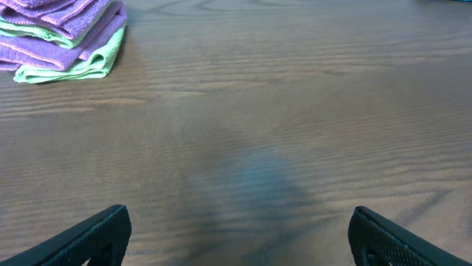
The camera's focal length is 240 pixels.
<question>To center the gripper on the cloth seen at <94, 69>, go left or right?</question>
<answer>left</answer>
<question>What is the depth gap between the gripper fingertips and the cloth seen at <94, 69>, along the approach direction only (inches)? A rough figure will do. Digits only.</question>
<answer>10</answer>
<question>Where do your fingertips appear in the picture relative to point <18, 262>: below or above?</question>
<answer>above</answer>
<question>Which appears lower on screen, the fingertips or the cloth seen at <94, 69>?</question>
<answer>the fingertips</answer>
